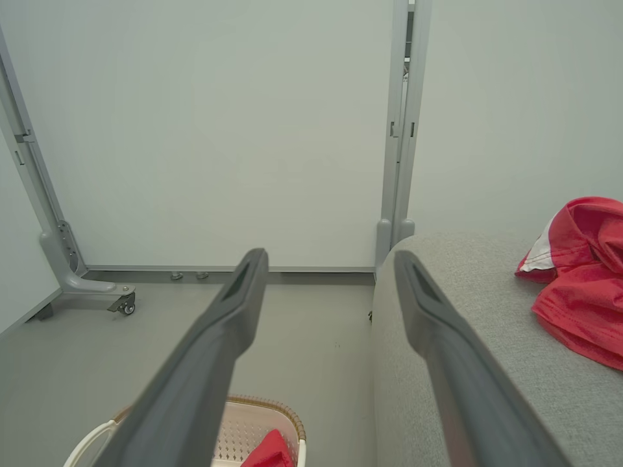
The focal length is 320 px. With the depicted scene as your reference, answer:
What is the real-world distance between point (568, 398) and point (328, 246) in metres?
0.717

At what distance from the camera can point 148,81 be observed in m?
0.782

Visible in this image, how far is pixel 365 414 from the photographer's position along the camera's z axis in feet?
2.015

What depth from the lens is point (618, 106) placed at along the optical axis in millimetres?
719

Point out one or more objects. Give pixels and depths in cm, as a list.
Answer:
- seat (475, 303): 37.0 cm

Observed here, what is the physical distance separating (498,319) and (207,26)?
818 millimetres

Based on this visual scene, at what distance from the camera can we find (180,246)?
3.193 feet

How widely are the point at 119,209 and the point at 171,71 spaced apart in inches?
16.65

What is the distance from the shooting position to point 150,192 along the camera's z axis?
905mm

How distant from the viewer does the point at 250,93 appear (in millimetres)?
781

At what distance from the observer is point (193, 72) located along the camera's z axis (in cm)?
76.9

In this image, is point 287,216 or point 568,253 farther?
point 287,216

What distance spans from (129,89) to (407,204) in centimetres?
77.4

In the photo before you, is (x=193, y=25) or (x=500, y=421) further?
(x=193, y=25)

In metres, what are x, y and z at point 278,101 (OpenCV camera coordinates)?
(-0.080, -0.325, 0.785)

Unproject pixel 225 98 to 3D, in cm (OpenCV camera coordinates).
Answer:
(-21.3, -33.5, 79.0)

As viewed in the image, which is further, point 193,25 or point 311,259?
point 311,259

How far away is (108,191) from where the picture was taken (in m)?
0.910
